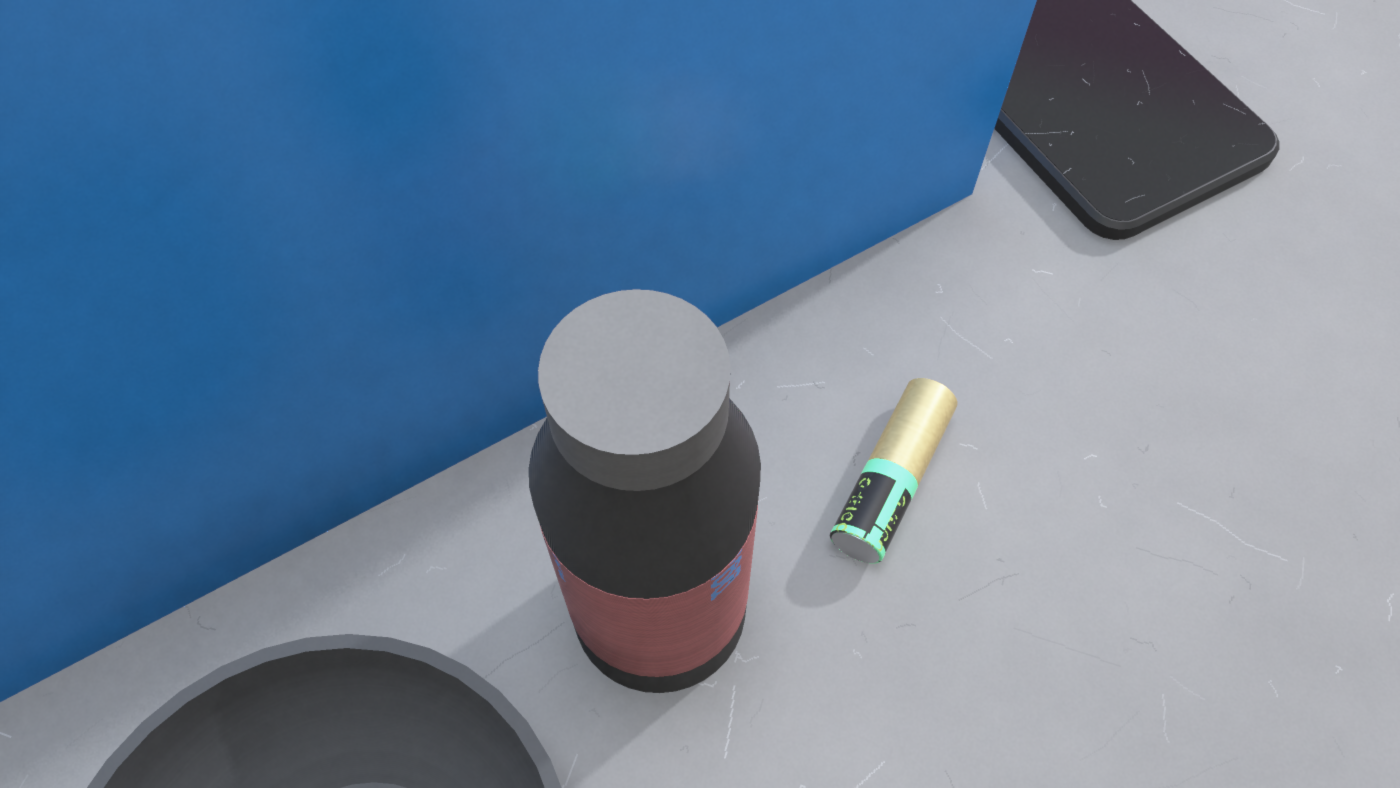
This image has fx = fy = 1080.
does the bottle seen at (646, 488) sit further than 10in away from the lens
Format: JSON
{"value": false}
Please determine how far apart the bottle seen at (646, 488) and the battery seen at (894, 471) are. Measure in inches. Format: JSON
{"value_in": 5}
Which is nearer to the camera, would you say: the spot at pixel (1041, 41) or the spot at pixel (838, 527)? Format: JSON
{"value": "spot at pixel (838, 527)"}
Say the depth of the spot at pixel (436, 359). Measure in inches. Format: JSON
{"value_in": 10}
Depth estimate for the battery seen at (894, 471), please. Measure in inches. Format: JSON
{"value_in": 11}
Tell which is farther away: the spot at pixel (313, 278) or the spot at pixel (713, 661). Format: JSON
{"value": "spot at pixel (713, 661)"}
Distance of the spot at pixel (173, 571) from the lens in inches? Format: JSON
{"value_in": 10}
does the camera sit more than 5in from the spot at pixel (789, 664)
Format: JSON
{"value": true}
